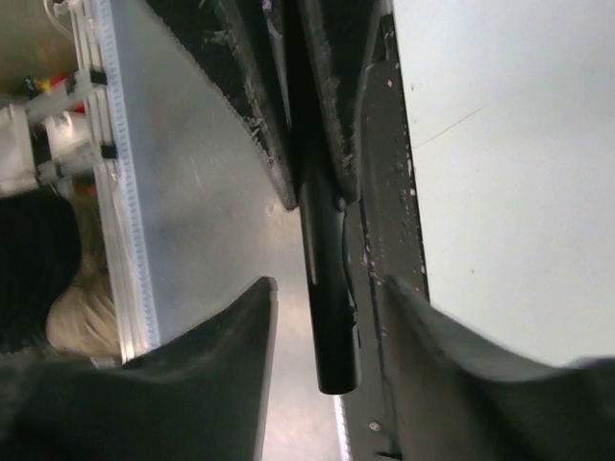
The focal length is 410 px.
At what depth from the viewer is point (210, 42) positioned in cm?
9.0

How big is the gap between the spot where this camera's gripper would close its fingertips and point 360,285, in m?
0.301

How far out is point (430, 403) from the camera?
0.069 meters

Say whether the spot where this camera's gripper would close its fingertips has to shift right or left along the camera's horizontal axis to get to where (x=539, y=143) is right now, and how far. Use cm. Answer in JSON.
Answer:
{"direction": "right", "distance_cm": 18.4}

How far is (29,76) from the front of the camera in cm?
186.4

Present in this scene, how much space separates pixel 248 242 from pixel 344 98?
1.477ft

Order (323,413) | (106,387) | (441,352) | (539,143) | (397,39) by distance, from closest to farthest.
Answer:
(106,387), (441,352), (539,143), (397,39), (323,413)

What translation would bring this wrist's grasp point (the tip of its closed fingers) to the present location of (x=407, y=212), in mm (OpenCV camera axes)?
(91, -35, 256)

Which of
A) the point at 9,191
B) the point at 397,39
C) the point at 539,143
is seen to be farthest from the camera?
the point at 9,191

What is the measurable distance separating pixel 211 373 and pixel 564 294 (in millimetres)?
352

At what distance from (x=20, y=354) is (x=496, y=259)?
1.004 metres

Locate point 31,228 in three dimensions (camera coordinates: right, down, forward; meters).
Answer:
(-0.581, -0.005, 0.899)

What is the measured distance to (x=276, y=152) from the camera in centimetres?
11.6

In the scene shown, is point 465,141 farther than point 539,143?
Yes

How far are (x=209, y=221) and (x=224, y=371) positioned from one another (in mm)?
530

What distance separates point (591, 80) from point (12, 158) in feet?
3.135

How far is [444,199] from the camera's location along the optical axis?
1.256 feet

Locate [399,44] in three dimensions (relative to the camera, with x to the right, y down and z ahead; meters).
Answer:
(0.089, -0.180, 0.394)

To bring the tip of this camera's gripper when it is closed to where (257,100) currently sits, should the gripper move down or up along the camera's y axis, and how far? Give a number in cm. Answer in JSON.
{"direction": "up", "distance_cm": 5.0}

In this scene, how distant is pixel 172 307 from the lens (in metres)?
0.660

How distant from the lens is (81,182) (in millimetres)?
931

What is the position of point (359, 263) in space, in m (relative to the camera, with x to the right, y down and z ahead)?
(0.057, 0.036, 0.442)

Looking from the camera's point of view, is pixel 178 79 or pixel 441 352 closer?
pixel 441 352

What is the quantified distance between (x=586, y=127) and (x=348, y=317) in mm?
298

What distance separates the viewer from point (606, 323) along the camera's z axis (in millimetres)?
314

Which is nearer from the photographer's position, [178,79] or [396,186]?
[396,186]

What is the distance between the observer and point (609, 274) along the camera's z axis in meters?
0.309
